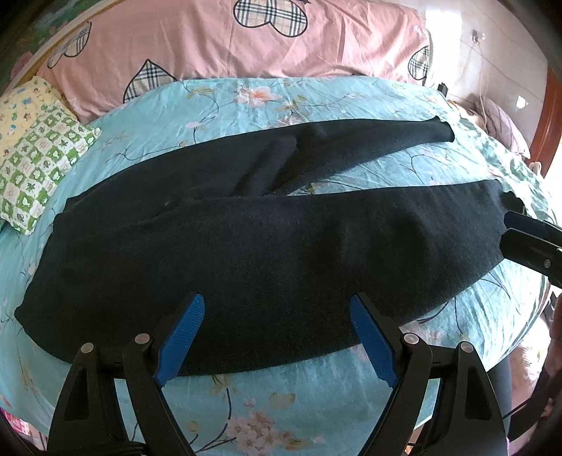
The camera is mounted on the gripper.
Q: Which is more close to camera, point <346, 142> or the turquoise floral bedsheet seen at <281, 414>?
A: Of point <346, 142> and the turquoise floral bedsheet seen at <281, 414>, the shallower in depth is the turquoise floral bedsheet seen at <281, 414>.
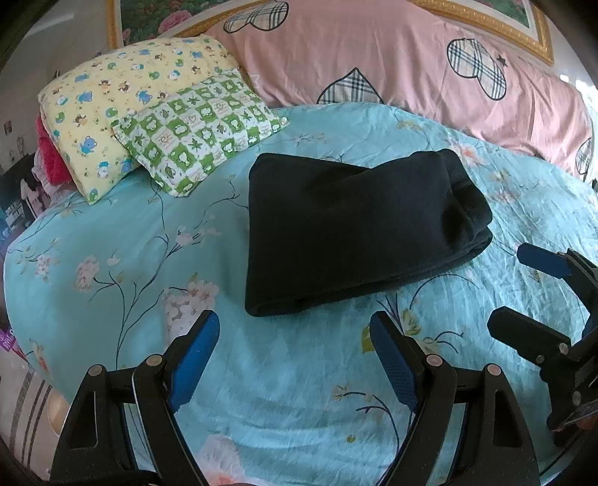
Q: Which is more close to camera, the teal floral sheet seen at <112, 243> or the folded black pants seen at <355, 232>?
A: Of the teal floral sheet seen at <112, 243> and the folded black pants seen at <355, 232>, the shallower in depth is the folded black pants.
